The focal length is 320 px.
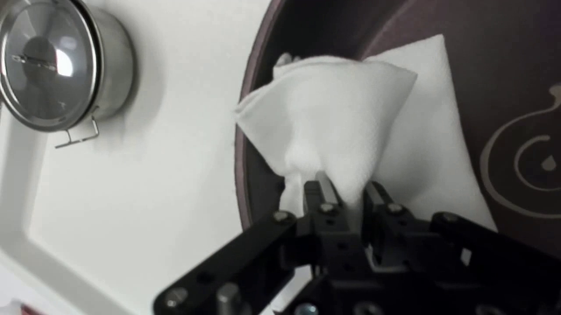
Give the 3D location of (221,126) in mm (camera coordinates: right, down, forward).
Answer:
(-44, -23, 238)

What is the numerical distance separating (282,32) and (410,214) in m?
0.100

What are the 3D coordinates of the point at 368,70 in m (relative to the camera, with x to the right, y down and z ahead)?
(0.039, -0.039, 0.142)

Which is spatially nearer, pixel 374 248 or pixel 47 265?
pixel 374 248

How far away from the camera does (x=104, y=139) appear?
0.915ft

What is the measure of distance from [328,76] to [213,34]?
0.119 meters

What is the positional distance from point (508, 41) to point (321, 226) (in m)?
0.145

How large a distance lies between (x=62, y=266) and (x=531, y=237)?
374 millimetres

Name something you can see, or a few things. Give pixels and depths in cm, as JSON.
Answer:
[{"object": "cloth", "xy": [337, 114], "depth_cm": 14.7}]

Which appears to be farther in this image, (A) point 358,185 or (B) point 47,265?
(B) point 47,265

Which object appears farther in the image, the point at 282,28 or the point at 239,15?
the point at 239,15

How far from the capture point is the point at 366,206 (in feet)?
0.459

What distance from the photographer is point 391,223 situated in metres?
0.116

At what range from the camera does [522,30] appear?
0.543ft

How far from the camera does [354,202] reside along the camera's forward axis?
0.471 feet

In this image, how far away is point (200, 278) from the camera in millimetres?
92

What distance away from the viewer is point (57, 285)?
29.2 centimetres

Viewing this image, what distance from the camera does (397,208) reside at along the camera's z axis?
12.9cm
